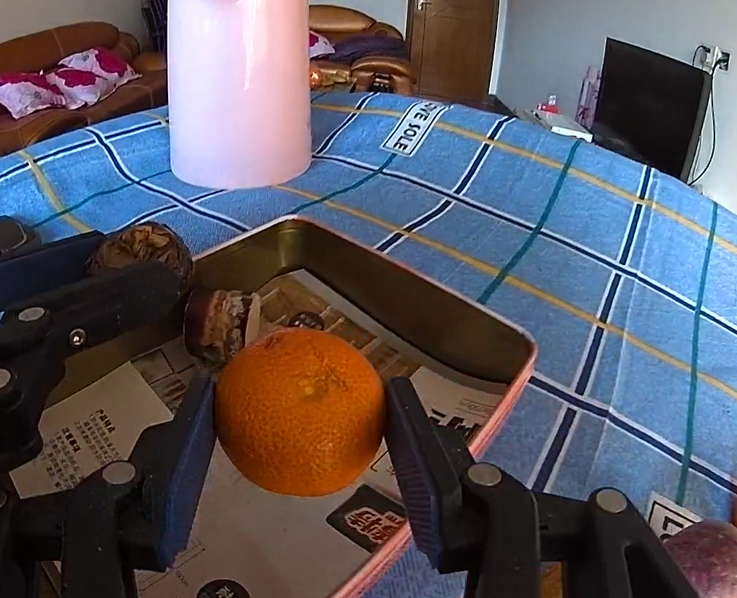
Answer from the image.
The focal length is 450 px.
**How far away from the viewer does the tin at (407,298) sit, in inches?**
The camera is 8.6 in from the tin at (407,298).

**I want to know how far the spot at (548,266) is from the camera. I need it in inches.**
The spot at (548,266) sits about 12.3 in away.

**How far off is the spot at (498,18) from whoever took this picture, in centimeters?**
358.5 cm from the camera.

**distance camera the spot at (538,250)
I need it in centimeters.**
Approximately 32.9 cm.

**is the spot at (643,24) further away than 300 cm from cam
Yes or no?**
No

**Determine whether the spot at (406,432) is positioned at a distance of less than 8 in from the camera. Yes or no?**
Yes

